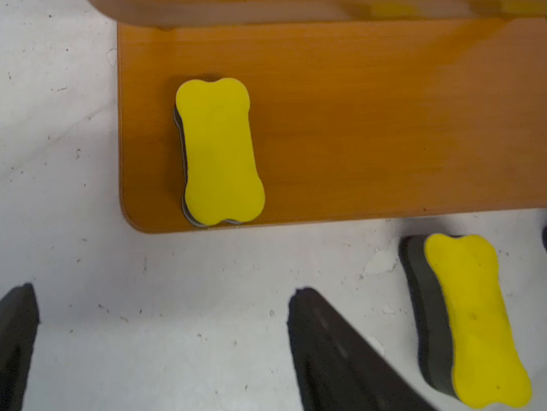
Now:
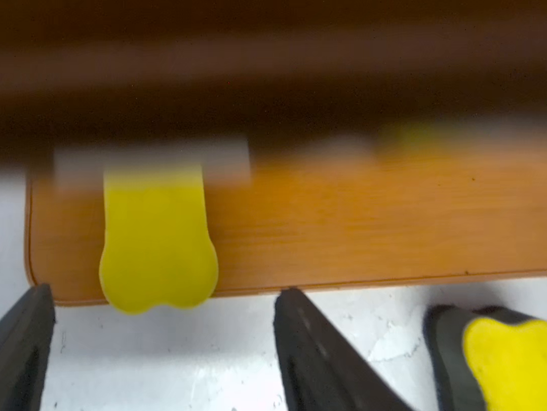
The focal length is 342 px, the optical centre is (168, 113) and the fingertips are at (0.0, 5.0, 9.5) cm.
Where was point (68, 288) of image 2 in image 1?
[151, 221]
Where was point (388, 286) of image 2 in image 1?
[373, 219]
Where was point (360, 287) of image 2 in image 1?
[354, 220]
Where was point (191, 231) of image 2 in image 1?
[245, 171]
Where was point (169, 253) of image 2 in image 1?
[230, 188]
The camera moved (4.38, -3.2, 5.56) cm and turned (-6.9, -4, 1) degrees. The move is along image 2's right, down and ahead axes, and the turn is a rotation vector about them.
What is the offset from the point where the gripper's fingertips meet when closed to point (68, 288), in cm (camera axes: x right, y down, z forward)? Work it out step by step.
Match in image 1: (151, 221)
Lens distortion: small
Without the rotation = (151, 221) rotated by (6.9, 4, -1) degrees = (177, 177)
Disparity in y = 177 - 288 = -111 px
Pixels from centre = 177 - 113 = 64 px
Depth = (focal length × move down - pixels from centre × move ahead) / disparity = (342 × (-3.2) - 64 × 5.56) / (-111) = (-1094.4 - 355.84) / (-111) = -1450.24 / (-111) = 13.1 cm
Right of the camera ≈ -3.9 cm
Down from the camera ≈ 6.3 cm
Offset = (right, down, depth) - fingertips = (-3.9, 6.3, 13.1) - (0.0, 5.0, 9.5) = (-3.9, 1.3, 3.6) cm
Between the fingers? no
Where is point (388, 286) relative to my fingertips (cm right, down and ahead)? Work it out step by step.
Match in image 1: (373, 219)
Lens distortion: small
Without the rotation = (373, 219) rotated by (6.9, 4, -1) degrees = (402, 175)
Disparity in y = 175 - 286 = -111 px
Pixels from centre = 175 - 113 = 62 px
Depth = (focal length × move down - pixels from centre × move ahead) / disparity = (342 × (-3.2) - 62 × 5.56) / (-111) = (-1094.4 - 344.72) / (-111) = -1439.12 / (-111) = 13.0 cm
Right of the camera ≈ 8.4 cm
Down from the camera ≈ 6.2 cm
Offset = (right, down, depth) - fingertips = (8.4, 6.2, 13.0) - (0.0, 5.0, 9.5) = (8.4, 1.2, 3.5) cm
Between the fingers? no
